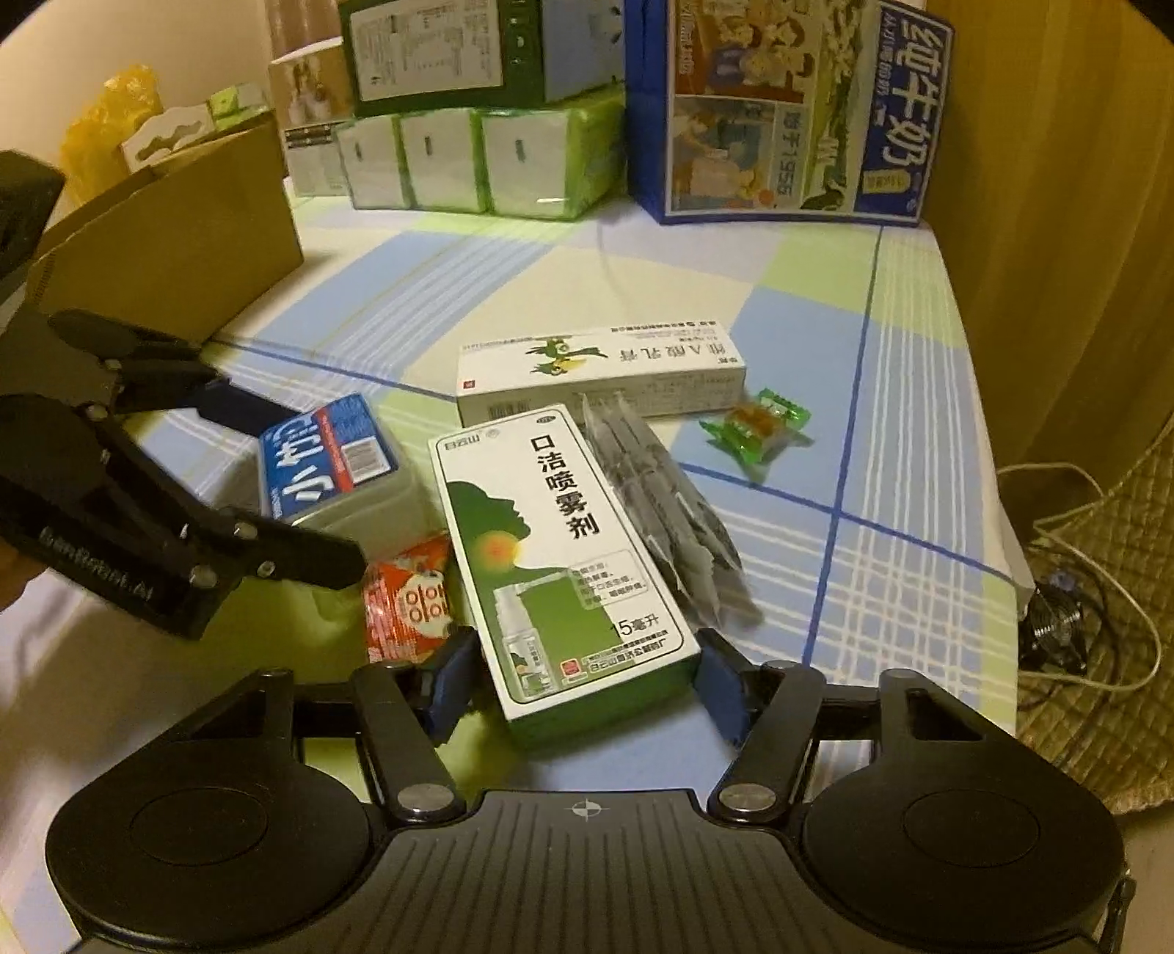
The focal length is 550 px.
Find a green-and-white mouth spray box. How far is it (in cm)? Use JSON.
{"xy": [558, 558], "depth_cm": 16.6}
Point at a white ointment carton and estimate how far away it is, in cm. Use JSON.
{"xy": [602, 375], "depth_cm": 22.7}
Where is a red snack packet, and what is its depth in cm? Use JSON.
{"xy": [408, 602], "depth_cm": 17.4}
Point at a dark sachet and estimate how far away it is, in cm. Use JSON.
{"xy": [661, 500], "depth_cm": 17.5}
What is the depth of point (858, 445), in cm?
23.6
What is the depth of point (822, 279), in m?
0.336
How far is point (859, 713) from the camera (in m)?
0.082
